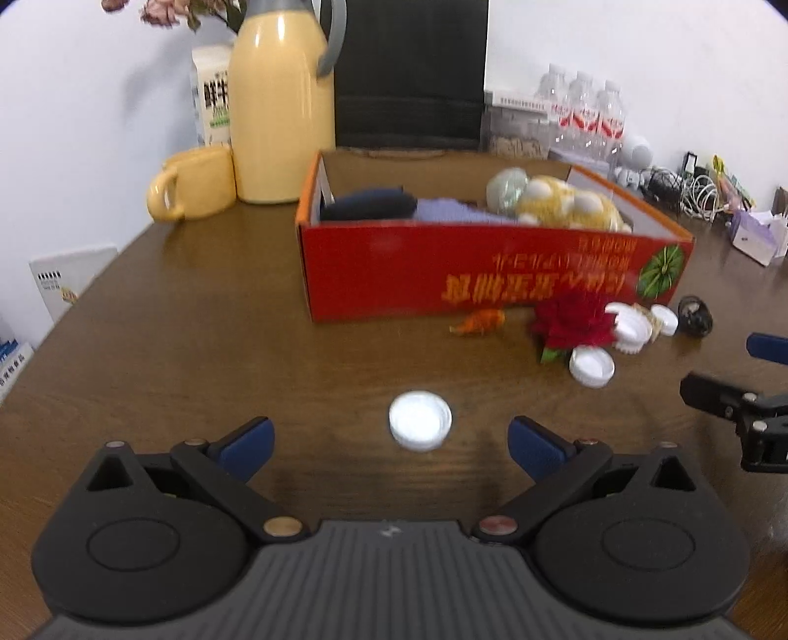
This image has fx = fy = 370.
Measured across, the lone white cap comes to 0.032 meters.
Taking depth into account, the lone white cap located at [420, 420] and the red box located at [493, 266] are 0.111 meters apart.
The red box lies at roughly 0.228 meters from the camera.
